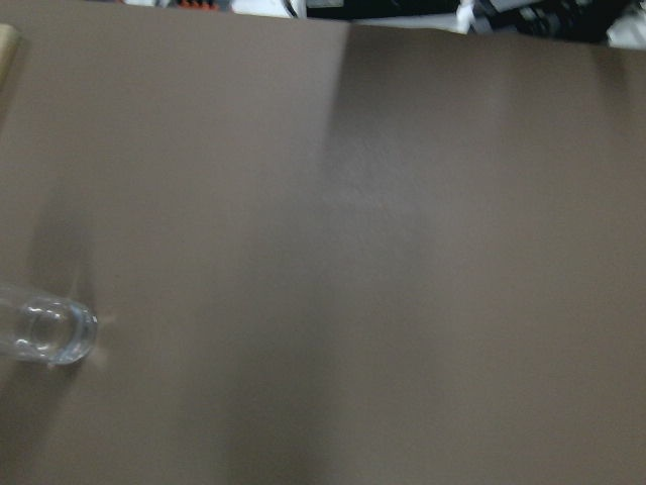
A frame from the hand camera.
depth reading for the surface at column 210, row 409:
0.436 meters
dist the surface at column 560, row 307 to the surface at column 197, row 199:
0.390 meters
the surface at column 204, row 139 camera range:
0.531 meters
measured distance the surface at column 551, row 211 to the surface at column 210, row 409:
0.400 meters
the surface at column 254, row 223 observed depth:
0.496 meters
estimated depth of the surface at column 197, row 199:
0.507 meters
